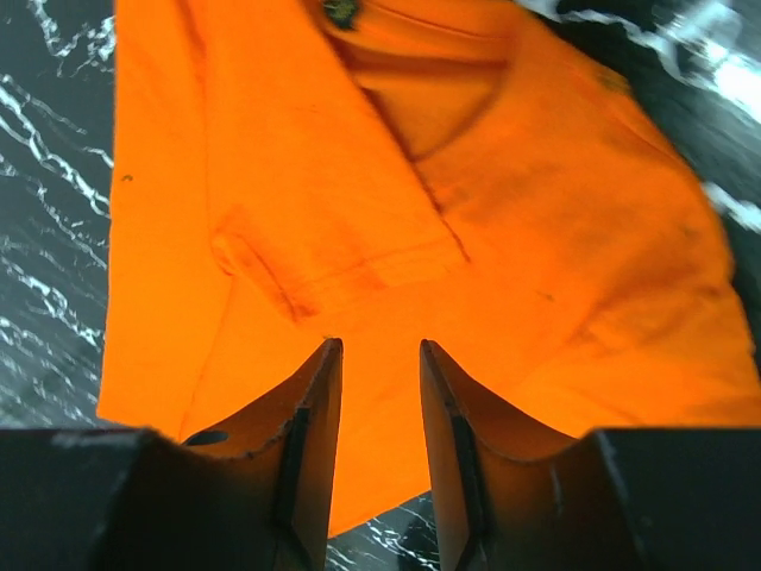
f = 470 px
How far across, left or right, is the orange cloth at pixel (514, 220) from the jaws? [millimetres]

Right by 62 mm.

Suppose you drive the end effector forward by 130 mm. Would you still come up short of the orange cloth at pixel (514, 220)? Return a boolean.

False

